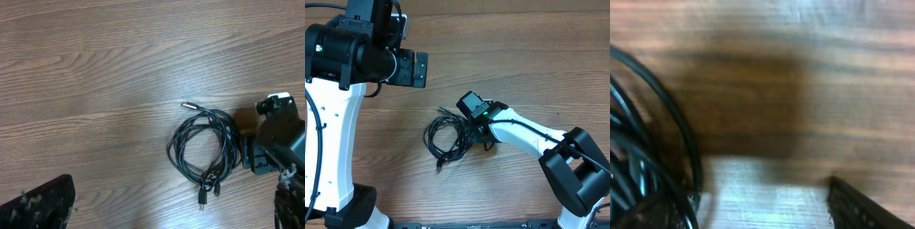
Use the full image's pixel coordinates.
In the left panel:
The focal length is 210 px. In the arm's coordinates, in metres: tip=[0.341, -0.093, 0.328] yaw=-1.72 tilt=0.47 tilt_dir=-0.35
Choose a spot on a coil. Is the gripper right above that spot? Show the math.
Coil: pixel (229, 149)
Going straight down, the gripper lands at: (160, 131)
Error right in the picture ≈ 0.143 m
Error up in the picture ≈ -0.037 m
Picture right, in the arm's axes = (cos(yaw), sin(yaw)) = (cos(-1.72), sin(-1.72)) = (-0.149, -0.989)
Picture up, in the arm's axes = (-sin(yaw), cos(yaw)) = (0.989, -0.149)
Move = error right · picture right + error up · picture up = 0.143 · (-0.149, -0.989) + (-0.037) · (0.989, -0.149) = (-0.058, -0.136) m
Target = tip + move = (0.341, -0.093) + (-0.058, -0.136) = (0.283, -0.229) m
Distance to move = √((-0.058)² + (-0.136)²) = 0.148 m
Lined up (within 0.02 m)? 0.148 ≥ 0.02, so no
